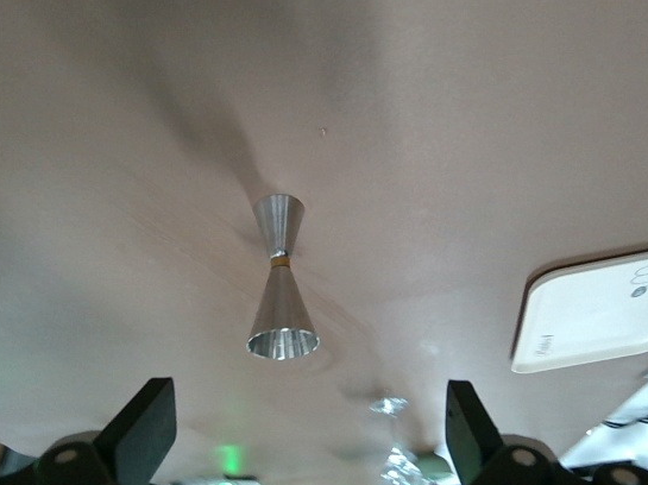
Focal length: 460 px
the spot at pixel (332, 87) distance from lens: 281 millimeters
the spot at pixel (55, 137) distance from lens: 297 millimeters
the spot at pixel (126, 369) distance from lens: 608 millimeters
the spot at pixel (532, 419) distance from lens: 1024 millimeters
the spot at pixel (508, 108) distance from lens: 302 millimeters
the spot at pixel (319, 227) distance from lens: 393 millimeters
